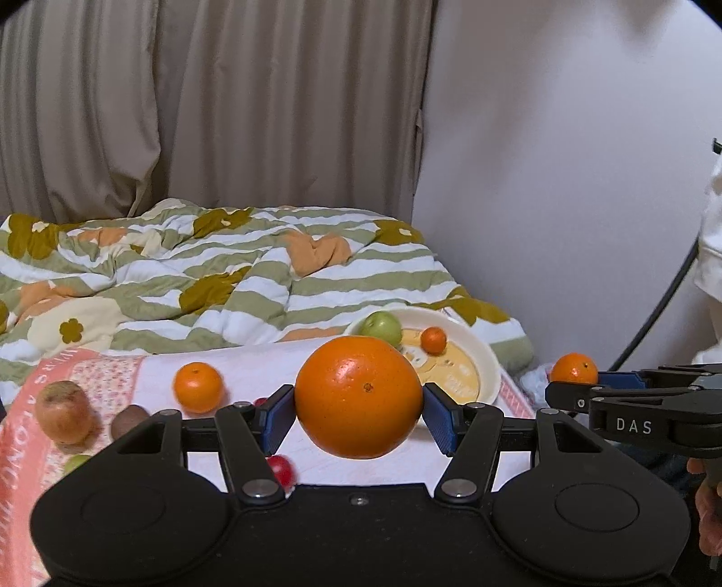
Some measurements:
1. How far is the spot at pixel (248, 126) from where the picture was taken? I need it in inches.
46.2 inches
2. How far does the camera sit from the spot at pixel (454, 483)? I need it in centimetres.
6.3 centimetres
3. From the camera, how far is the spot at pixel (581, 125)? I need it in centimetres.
60.2 centimetres
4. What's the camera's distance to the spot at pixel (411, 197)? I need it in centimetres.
145.2 centimetres
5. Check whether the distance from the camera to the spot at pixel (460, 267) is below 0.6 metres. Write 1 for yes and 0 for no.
0
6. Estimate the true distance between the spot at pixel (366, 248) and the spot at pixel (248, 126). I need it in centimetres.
74.0 centimetres
